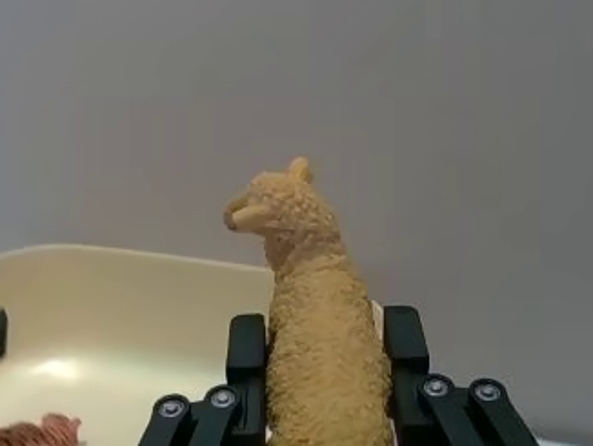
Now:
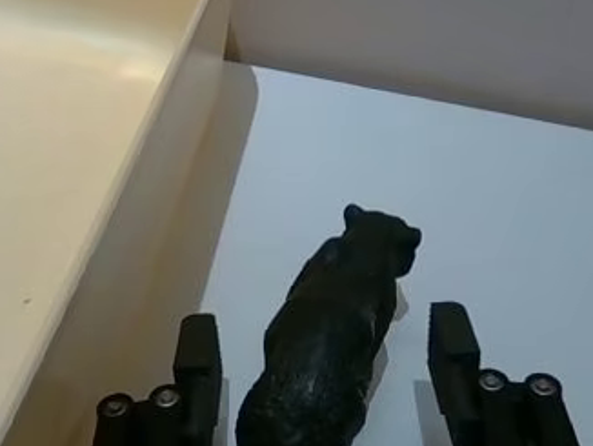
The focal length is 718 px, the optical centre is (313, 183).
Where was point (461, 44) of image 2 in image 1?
[545, 394]
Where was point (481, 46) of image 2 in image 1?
[560, 395]
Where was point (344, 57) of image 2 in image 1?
hidden
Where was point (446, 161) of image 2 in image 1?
out of view
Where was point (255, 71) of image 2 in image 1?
hidden
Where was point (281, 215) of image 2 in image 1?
out of view
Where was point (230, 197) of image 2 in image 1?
out of view
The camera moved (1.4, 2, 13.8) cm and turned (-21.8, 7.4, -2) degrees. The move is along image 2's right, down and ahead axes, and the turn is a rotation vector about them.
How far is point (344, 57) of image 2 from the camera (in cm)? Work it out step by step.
In image 1: hidden, so can't triangulate
Depth by eye ≈ 31.0 cm
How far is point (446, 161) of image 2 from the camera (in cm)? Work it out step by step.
In image 1: out of view, so can't triangulate
Depth by eye ≈ 27.1 cm
